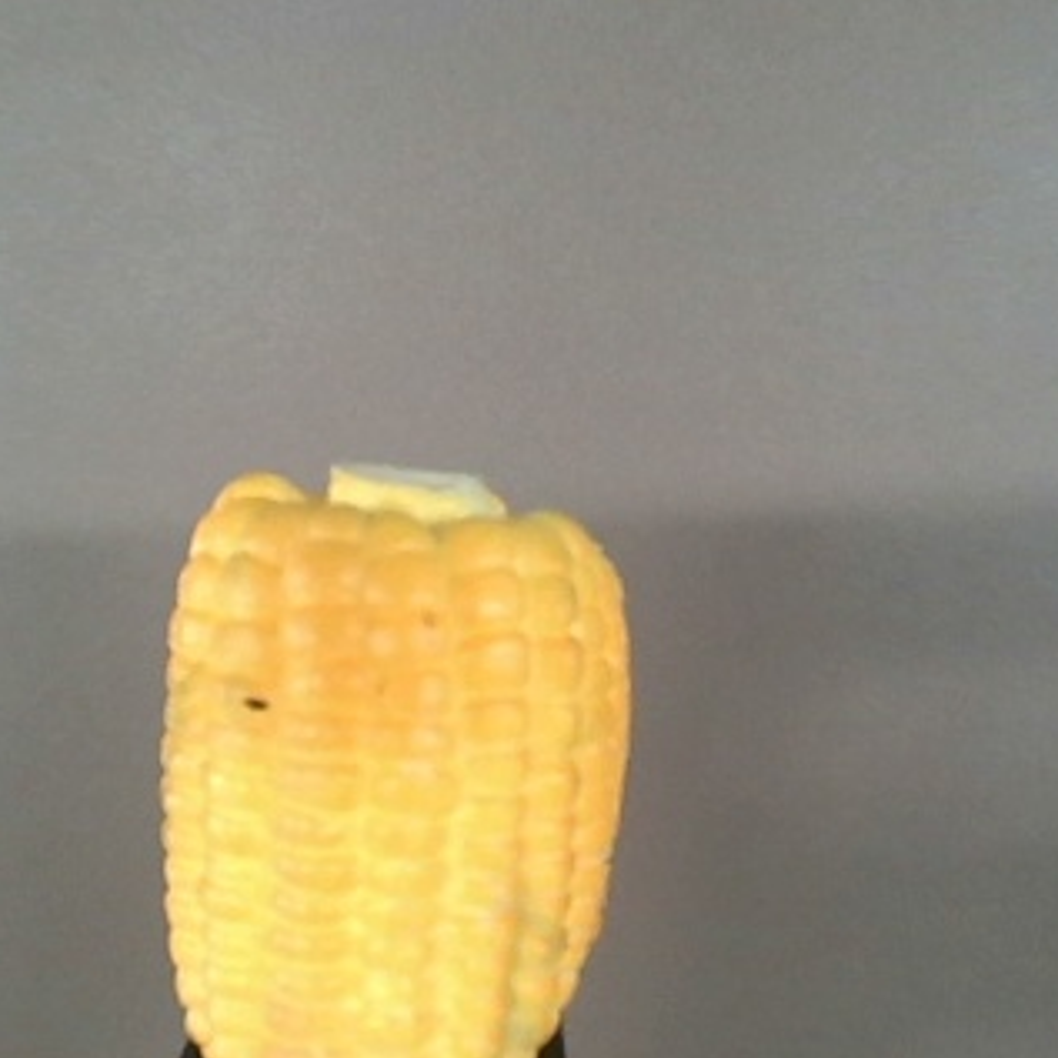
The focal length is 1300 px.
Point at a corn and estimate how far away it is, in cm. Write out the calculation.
Position in the image: (392, 755)
Opposite edges: (171, 936), (592, 936)
Span in the image = 592 - 171 = 421 px
Real span ≈ 4.3 cm
Depth = focal length × real span / span in the image = 1300 × 4.3 / 421 = 13.3 cm
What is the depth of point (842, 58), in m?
0.230
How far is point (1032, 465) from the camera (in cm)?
24.3
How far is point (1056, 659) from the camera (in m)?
0.250
